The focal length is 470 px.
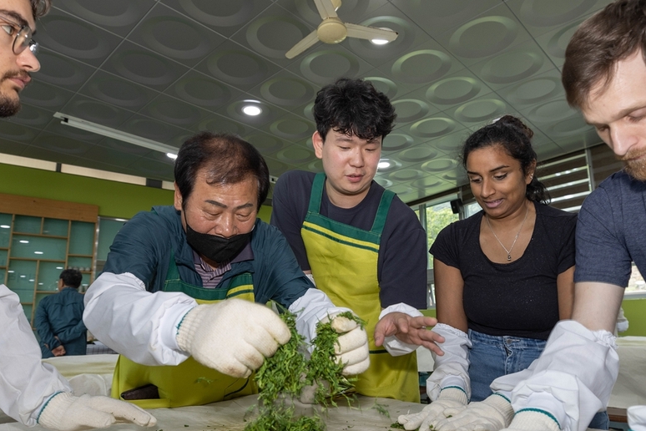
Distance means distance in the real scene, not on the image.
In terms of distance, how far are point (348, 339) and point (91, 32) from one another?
4779 millimetres

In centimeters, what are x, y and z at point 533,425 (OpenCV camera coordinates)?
(54, 54, 117)

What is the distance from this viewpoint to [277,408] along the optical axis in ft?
4.29

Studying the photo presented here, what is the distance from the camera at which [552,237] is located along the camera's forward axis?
209 centimetres

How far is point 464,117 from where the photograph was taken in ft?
21.9

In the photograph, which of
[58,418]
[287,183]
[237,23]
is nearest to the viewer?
[58,418]

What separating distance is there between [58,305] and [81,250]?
13.4ft

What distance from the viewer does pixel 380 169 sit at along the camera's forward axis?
8815 millimetres

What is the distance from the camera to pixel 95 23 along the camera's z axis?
4801mm

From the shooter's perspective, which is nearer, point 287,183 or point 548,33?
point 287,183

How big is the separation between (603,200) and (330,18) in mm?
2949

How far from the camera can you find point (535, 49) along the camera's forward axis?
16.8 feet

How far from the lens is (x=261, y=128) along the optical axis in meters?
7.06

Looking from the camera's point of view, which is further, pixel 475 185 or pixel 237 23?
pixel 237 23

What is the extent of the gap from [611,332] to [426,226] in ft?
31.0

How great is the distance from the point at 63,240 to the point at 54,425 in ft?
27.4

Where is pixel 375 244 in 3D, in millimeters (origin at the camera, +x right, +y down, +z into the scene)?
(264, 149, 2382)

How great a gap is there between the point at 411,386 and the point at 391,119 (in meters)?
1.36

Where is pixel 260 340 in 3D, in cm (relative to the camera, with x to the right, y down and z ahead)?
(-16, 32, 119)

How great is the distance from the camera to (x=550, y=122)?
687 cm

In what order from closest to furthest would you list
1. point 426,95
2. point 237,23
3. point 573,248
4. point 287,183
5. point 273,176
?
point 573,248 → point 287,183 → point 237,23 → point 426,95 → point 273,176

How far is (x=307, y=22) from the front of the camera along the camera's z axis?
4.81 m
